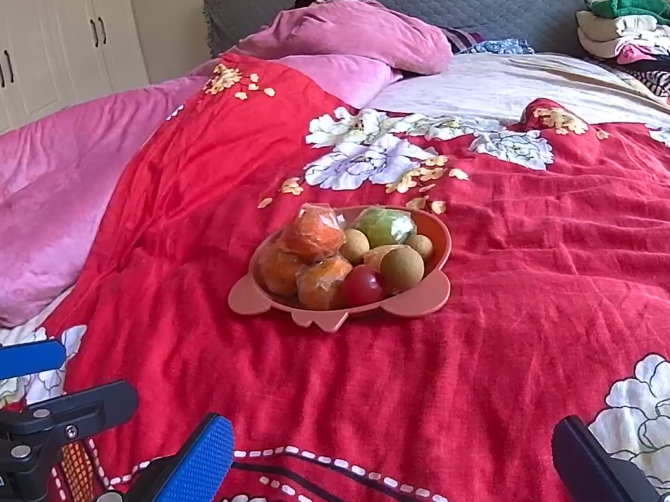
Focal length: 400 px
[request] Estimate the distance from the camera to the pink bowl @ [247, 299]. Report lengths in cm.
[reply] 27.2
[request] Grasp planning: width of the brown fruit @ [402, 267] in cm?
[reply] 2.7
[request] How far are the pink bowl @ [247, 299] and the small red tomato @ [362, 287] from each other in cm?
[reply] 8.8
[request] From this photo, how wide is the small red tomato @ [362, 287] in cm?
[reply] 2.6
